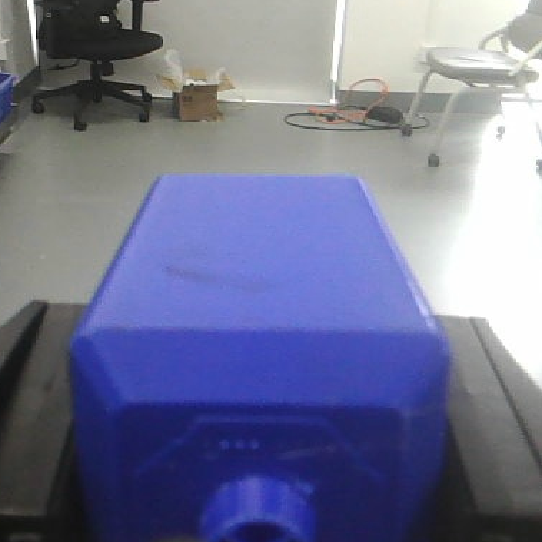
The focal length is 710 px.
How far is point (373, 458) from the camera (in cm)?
7.4
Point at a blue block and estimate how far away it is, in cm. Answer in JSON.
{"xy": [253, 252], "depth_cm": 9.5}
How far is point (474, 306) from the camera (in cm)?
204.7
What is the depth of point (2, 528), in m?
0.07
